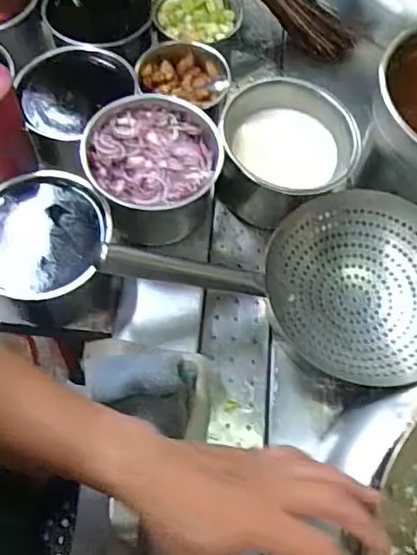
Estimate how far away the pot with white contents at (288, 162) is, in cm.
77.5
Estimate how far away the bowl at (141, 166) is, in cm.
71.3
